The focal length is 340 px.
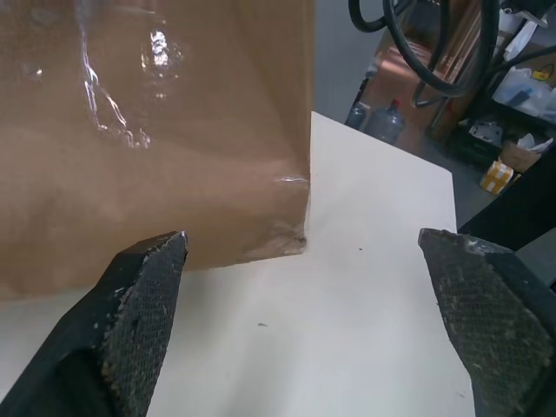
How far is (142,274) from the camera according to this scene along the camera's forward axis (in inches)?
2.77

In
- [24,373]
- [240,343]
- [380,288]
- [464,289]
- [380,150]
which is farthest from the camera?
[380,150]

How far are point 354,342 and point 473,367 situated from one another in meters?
0.188

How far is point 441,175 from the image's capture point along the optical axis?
2.004ft

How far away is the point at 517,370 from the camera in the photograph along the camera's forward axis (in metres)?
0.064

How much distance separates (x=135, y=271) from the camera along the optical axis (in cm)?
7.0

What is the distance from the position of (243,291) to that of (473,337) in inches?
7.97

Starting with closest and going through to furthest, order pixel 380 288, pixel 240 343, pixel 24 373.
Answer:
pixel 24 373
pixel 240 343
pixel 380 288

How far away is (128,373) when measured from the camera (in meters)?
0.064

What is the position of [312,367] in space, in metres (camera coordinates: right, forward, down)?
(0.022, 0.229, 0.106)

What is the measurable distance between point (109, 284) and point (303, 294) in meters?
0.225

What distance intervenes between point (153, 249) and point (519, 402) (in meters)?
0.080

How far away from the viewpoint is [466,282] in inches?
3.15

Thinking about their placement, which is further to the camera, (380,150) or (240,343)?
(380,150)

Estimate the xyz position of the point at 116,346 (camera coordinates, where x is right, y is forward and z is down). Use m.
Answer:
(-0.029, 0.060, 0.024)

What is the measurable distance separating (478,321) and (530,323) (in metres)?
0.015

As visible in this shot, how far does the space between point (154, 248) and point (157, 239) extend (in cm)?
1.0

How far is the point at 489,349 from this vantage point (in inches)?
2.82

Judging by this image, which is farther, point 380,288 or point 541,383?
point 380,288

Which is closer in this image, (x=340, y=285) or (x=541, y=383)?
(x=541, y=383)

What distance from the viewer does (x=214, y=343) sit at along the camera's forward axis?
0.223 metres

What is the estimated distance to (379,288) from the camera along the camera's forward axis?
0.311 metres

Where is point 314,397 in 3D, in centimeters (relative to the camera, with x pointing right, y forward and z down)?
(2.2, 21.3, 11.7)
